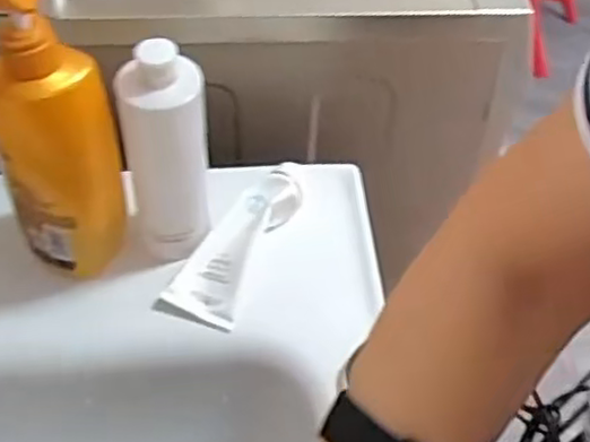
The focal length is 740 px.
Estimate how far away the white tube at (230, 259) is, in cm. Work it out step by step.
Edges: (288, 166), (199, 324)
True size ~ 15.1 cm
Size in pixels = sqrt((288 - 199)**2 + (324 - 166)**2) = 181 px
Depth = focal length * true size / size in pixels = 740 * 15.1 / 181 = 61.7 cm
